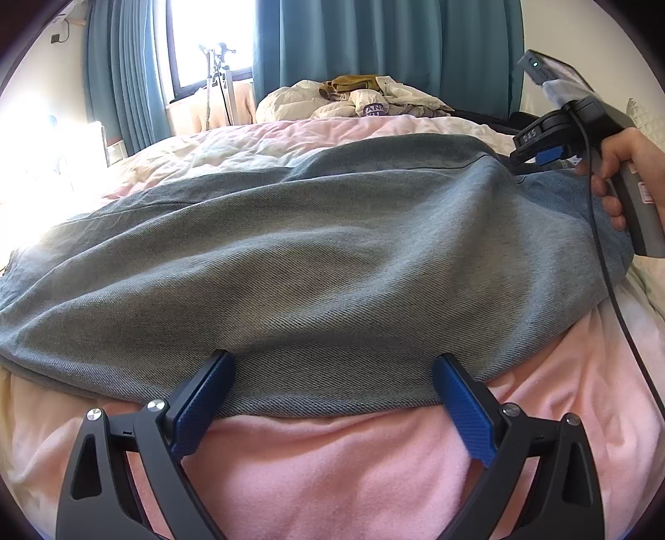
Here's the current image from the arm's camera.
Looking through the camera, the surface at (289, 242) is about 11.9 centimetres away.
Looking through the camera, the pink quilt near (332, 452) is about 7.6 centimetres away.
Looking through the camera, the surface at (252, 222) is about 14.3 centimetres away.
